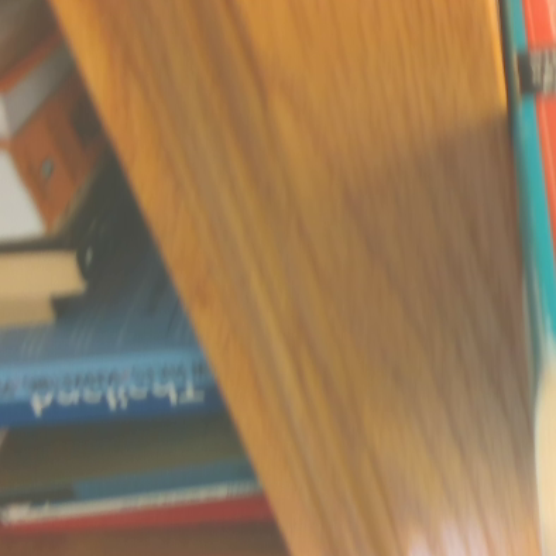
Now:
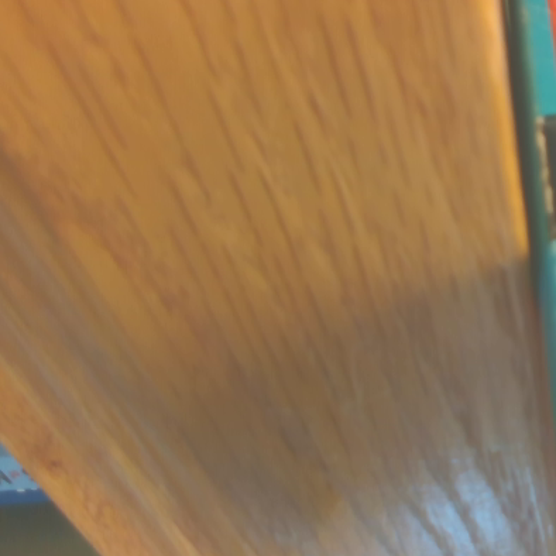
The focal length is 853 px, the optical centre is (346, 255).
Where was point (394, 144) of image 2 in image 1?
[442, 45]
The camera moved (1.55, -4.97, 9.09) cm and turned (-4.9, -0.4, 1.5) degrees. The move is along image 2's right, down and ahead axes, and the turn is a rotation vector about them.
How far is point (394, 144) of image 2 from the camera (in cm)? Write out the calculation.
Match in image 1: (442, 45)
Lens distortion: small
Without the rotation = (442, 45) rotated by (4.9, 0.4, -1.5) degrees = (444, -37)
Parallax in y = -37 - 144 = -181 px
Pixels from centre = -37 - 255 = -292 px
Depth = (focal length * move down - pixels from centre * move ahead) / parallax = (853 * (-4.97) - (-292) * 9.09) / (-181) = (-4239.41 - (-2654.28)) / (-181) = -1585.13 / (-181) = 8.8 cm
